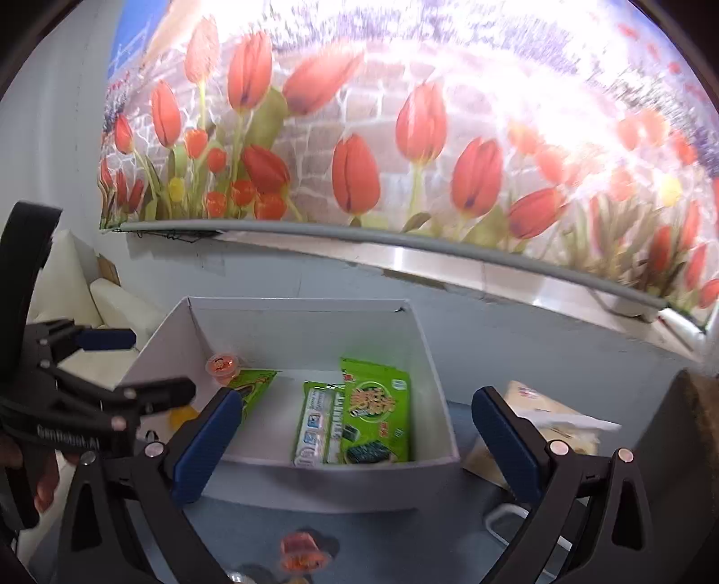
Prompt: Please report the distance between the lens and the spot at (412, 373). Use m.
Response: Estimated at 0.293 metres.

Prompt: I'm trying to figure out how much farther back the white open box at (295, 324) is than the cream tissue pack at (552, 417). Any idea in m?
Response: by 0.155 metres

Prompt: By what amount is the spot at (151, 213) deeper than the spot at (481, 113) in m?
Response: by 0.203 metres

Prompt: Tell me if the orange-red jelly cup at (221, 364) is beyond 0.2 metres from the camera.
Response: Yes

Prompt: Given 1.2 metres, is the spot at (175, 267) nearer the camera than that?
Response: Yes

Prompt: Which is more close to camera, the spot at (413, 273) or the spot at (352, 156)?
Response: It's the spot at (352, 156).

Prompt: Tell me how far into the scene the spot at (183, 161) sits, measured from the camera. Use m.
Response: It's roughly 0.352 metres from the lens.

